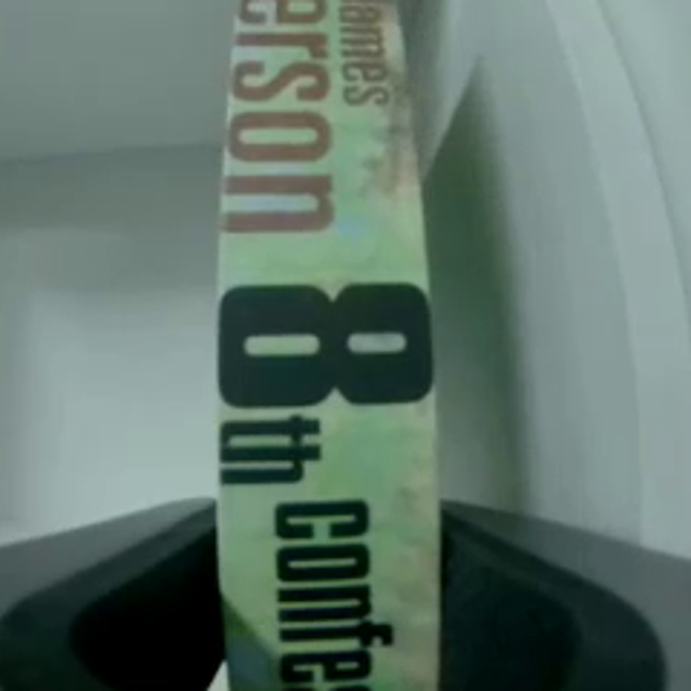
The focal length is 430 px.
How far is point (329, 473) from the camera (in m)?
0.078
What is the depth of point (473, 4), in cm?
12.8
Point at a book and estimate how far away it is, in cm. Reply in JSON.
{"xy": [321, 274], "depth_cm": 8.6}
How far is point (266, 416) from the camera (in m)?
0.080
